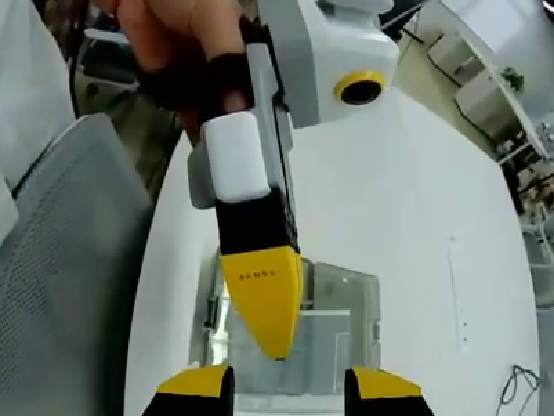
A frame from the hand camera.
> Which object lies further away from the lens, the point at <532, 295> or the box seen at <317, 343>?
The point at <532, 295>
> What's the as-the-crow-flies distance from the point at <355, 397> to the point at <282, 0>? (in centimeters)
Approximately 17.0 centimeters
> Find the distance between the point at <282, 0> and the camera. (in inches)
Approximately 4.6 inches
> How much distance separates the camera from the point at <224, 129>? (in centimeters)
Approximately 10.3 centimeters
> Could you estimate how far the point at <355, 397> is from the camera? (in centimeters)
Approximately 7.8 centimeters
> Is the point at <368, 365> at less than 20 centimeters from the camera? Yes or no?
No
